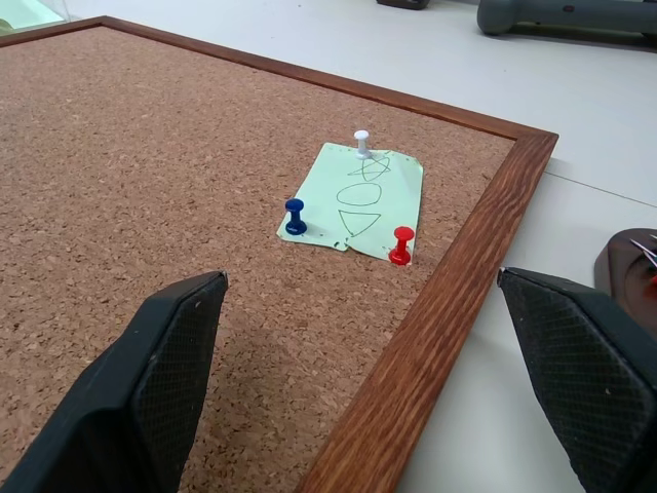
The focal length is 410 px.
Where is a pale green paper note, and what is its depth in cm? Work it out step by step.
Location: (357, 197)
Endpoints: (300, 188), (418, 211)
Apparent size = sqrt((418 - 300)^2 + (211 - 188)^2) = 120 px
True size ≈ 4.9 cm
Depth = focal length * true size / apparent size = 410 * 4.9 / 120 = 16.7 cm
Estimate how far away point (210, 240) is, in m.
0.145
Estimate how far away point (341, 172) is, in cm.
18.1
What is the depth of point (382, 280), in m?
0.133
